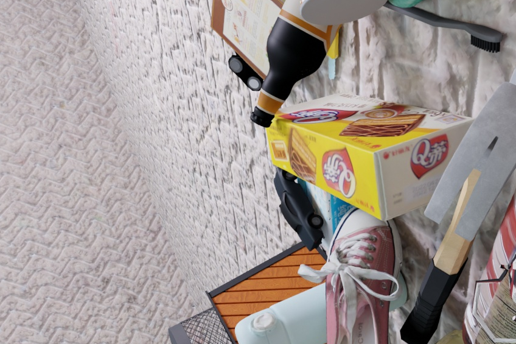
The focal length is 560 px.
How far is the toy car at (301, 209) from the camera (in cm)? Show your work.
Edges: (276, 173), (320, 243)
True size ≈ 10.4 cm
Apparent size = √((320 - 276)² + (243 - 173)²) = 83 px
Distance = focal length · true size / apparent size = 560 · 10.4 / 83 = 70.2 cm
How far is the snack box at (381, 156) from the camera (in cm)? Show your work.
Edges: (265, 130), (447, 164)
True size ≈ 18.4 cm
Apparent size = √((447 - 265)² + (164 - 130)²) = 185 px
Distance = focal length · true size / apparent size = 560 · 18.4 / 185 = 55.7 cm
